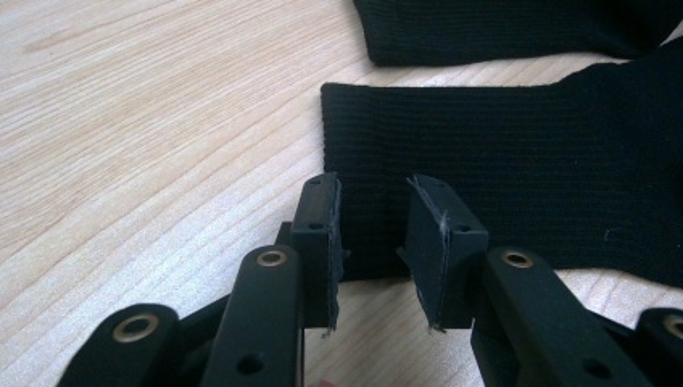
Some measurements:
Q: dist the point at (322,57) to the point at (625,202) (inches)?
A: 4.7
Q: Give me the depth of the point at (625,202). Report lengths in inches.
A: 4.0
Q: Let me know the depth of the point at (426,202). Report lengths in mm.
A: 82
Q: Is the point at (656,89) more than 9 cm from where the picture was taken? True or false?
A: True
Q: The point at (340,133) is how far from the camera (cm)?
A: 11.1
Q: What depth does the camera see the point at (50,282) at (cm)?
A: 10.7
